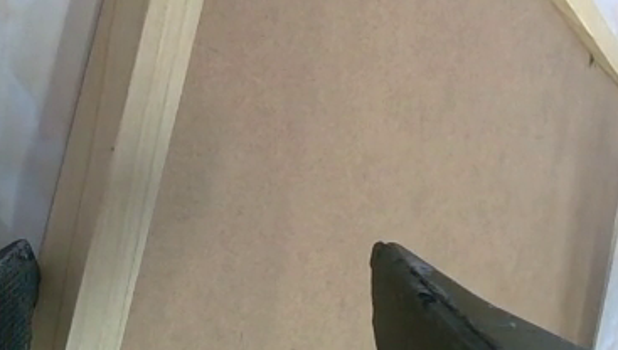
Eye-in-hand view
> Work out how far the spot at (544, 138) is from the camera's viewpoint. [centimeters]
39.7 centimeters, roughly.
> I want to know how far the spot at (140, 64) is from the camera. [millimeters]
I'd say 149 millimeters.
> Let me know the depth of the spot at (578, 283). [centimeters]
It's 49.4 centimeters away.
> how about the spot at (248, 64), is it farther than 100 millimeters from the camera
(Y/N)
Y.
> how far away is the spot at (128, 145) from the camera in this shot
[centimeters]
Roughly 15.0 centimeters.
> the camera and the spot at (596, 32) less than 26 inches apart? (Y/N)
Y.
